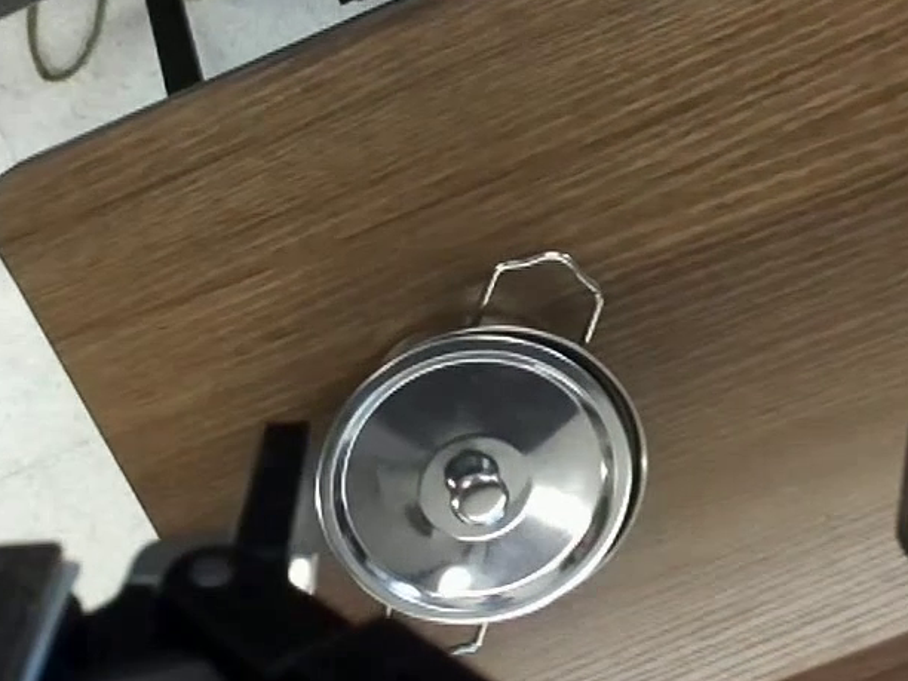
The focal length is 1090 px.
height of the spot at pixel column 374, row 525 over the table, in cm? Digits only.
2.9
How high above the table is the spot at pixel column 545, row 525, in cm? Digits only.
2.8
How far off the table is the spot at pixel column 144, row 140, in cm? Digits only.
0.0
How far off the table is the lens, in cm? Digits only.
34.3
